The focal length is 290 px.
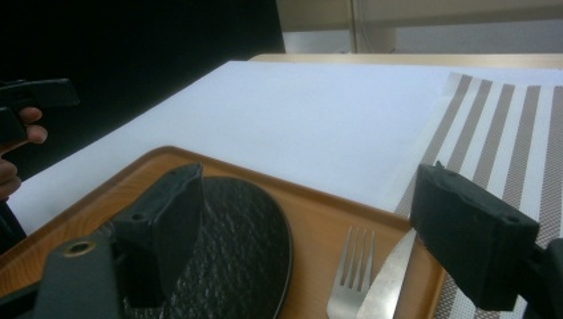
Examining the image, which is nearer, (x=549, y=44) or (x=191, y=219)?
(x=191, y=219)

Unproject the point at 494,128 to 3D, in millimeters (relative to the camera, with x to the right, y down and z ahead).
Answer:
(216, -31, 289)

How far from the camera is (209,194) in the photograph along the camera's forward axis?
0.280 metres

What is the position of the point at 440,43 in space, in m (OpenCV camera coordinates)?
(0.811, -0.592, 1.460)

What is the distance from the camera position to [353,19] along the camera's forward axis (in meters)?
1.632

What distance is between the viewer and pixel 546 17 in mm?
1168

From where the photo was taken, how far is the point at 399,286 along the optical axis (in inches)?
7.14

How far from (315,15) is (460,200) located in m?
1.878

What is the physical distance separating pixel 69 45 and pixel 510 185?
3.608ft

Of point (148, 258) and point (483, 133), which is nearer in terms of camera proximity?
point (148, 258)

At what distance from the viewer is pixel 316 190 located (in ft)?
0.873

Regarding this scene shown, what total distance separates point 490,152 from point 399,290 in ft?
0.566

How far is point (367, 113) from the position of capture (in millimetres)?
371

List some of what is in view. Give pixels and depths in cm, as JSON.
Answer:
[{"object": "fork", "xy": [348, 279], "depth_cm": 19.7}, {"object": "knife", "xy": [391, 273], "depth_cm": 18.9}]

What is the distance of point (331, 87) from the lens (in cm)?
45.5

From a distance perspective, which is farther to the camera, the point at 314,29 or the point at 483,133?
the point at 314,29

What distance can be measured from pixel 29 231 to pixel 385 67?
21.22 inches

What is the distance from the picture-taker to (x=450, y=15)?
1.359 meters
